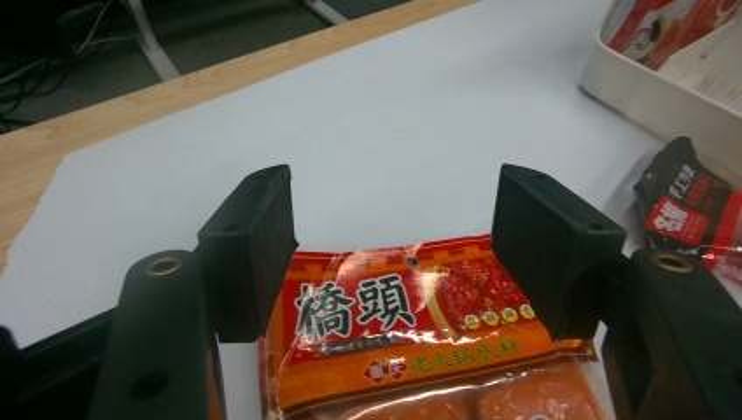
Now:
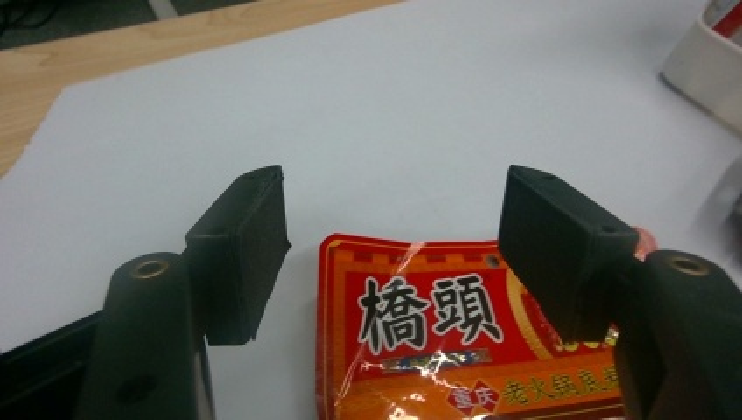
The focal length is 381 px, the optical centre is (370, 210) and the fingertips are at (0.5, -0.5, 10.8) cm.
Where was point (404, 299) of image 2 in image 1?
[334, 298]
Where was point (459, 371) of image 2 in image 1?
[376, 351]
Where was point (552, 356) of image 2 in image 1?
[456, 333]
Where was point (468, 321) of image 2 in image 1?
[387, 311]
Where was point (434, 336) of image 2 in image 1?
[358, 326]
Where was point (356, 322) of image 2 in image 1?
[292, 319]
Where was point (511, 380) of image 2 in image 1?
[419, 355]
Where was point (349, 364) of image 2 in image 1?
[286, 352]
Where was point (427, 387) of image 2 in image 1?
[349, 365]
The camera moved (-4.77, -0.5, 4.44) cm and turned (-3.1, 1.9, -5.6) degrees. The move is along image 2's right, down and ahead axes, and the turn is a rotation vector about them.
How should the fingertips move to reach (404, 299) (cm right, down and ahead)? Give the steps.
Same point in image 1: (334, 298)
Lens distortion: small
Without the rotation = (334, 298) rotated by (3.1, -1.9, 5.6) degrees = (314, 272)
Disparity in x = 314 - 404 = -90 px
Pixels from centre = 314 - 370 = -56 px
Depth = (focal length · move right - pixels from centre · move ahead) / disparity = (381 · (-4.77) - (-56) · 4.44) / (-90) = (-1817.37 - (-248.64)) / (-90) = -1568.73 / (-90) = 17.4 cm
Right of the camera = (x - centre x) · depth / focal length = (404 - 370) · 17.4 / 381 = 1.6 cm
Down from the camera = (y - centre y) · depth / focal length = (299 - 210) · 17.4 / 381 = 4.1 cm
Offset = (right, down, depth) - fingertips = (1.6, 4.1, 17.4) - (0.5, -0.5, 10.8) = (1.1, 4.6, 6.6) cm
Between the fingers? no
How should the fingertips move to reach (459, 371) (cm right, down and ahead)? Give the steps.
Same point in image 1: (376, 351)
Lens distortion: small
Without the rotation = (376, 351) rotated by (3.1, -1.9, 5.6) degrees = (351, 327)
Disparity in x = 351 - 459 = -108 px
Pixels from centre = 351 - 370 = -19 px
Depth = (focal length · move right - pixels from centre · move ahead) / disparity = (381 · (-4.77) - (-19) · 4.44) / (-108) = (-1817.37 - (-84.36)) / (-108) = -1733.01 / (-108) = 16.0 cm
Right of the camera = (x - centre x) · depth / focal length = (459 - 370) · 16.0 / 381 = 3.7 cm
Down from the camera = (y - centre y) · depth / focal length = (371 - 210) · 16.0 / 381 = 6.8 cm
Offset = (right, down, depth) - fingertips = (3.7, 6.8, 16.0) - (0.5, -0.5, 10.8) = (3.2, 7.3, 5.2) cm
Between the fingers? no
